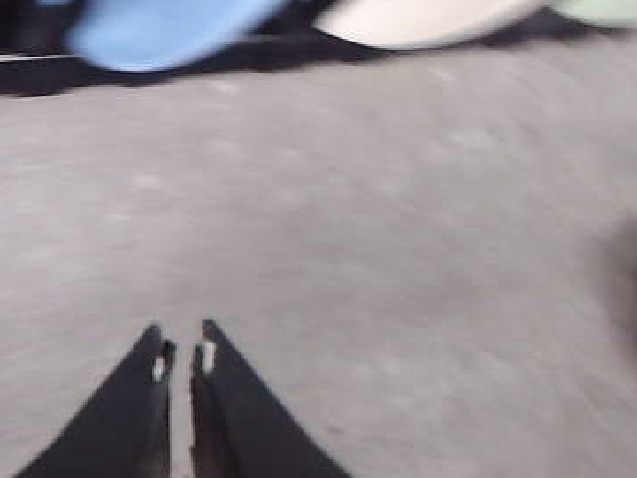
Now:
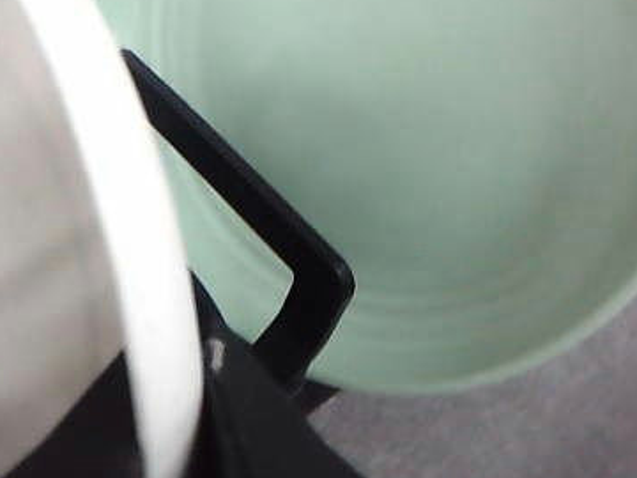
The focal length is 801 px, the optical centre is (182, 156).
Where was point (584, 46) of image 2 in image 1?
out of view
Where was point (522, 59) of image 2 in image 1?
out of view
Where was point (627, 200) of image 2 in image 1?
out of view
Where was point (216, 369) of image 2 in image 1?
on the gripper
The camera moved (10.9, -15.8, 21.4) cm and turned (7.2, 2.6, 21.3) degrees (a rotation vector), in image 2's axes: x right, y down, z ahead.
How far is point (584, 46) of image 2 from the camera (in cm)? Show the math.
Same point in image 1: out of view, so can't triangulate
Depth: about 21.0 cm
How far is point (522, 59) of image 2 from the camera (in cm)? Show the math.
Same point in image 1: out of view, so can't triangulate
Depth: about 22.4 cm
